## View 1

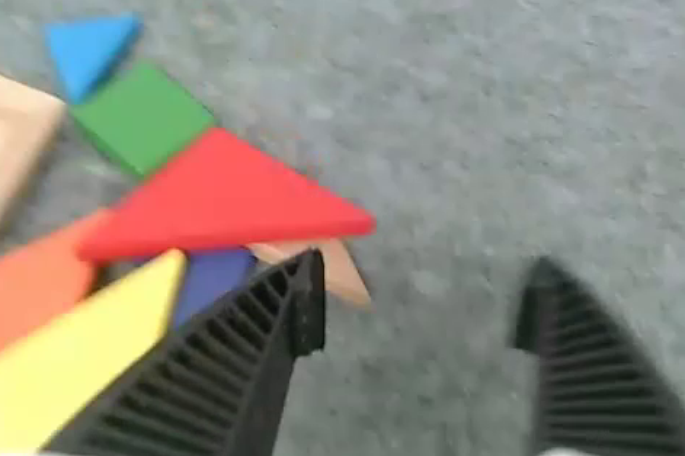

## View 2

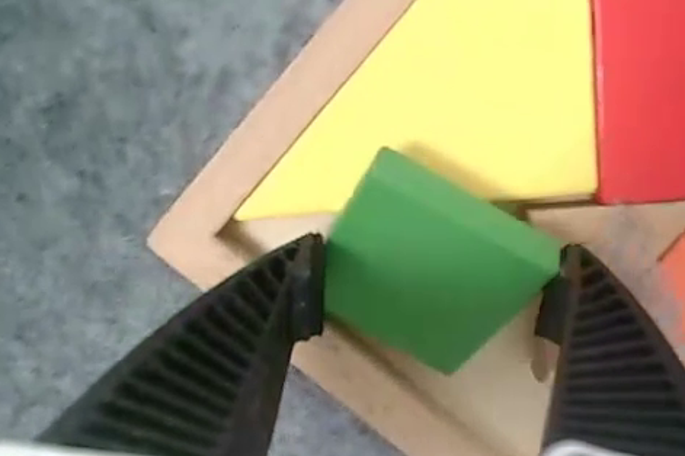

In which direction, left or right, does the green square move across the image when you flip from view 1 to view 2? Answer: right
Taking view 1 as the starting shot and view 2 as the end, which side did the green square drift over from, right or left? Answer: left
